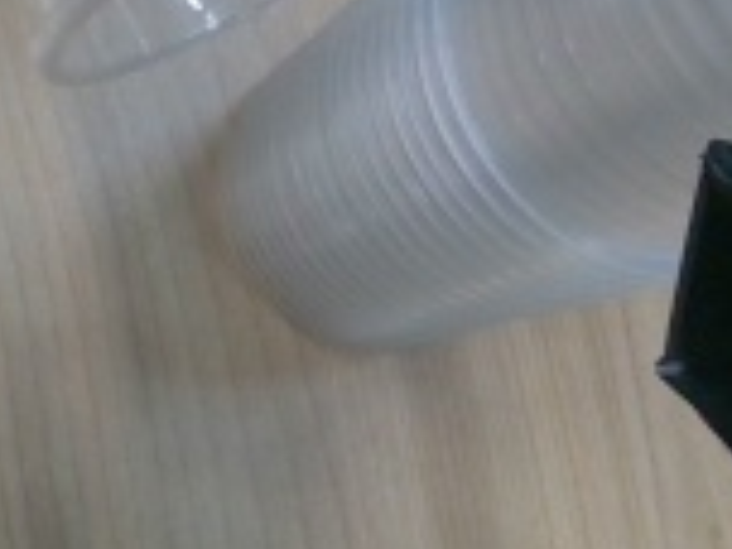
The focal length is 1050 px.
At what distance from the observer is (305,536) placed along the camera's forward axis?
226 millimetres

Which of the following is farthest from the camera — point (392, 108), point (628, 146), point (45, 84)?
point (45, 84)

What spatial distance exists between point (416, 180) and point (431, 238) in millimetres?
13

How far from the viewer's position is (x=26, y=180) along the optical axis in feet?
0.69

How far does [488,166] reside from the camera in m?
0.15

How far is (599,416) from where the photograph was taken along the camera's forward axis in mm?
269

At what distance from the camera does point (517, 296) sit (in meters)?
0.19

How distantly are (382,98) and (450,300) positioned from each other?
43 mm

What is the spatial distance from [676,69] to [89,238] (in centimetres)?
12.6

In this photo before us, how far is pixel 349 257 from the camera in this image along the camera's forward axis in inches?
7.67

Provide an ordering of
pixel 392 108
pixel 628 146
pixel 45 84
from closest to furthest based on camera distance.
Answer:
pixel 628 146 → pixel 392 108 → pixel 45 84

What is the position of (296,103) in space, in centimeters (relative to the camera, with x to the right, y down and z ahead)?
(-1.4, -3.3, 19.9)

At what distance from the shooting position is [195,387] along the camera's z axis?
219 millimetres

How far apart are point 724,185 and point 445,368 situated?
159 mm

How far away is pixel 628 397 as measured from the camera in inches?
10.82

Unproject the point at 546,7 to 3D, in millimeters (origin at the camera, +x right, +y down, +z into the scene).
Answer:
(23, -36, 142)

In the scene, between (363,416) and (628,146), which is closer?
(628,146)

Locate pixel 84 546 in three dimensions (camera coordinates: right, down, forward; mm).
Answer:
(-55, 52, 203)

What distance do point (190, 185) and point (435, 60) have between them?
87mm

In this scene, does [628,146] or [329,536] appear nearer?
[628,146]

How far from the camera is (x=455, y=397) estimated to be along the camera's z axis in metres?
0.25

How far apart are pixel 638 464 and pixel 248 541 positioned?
103 millimetres
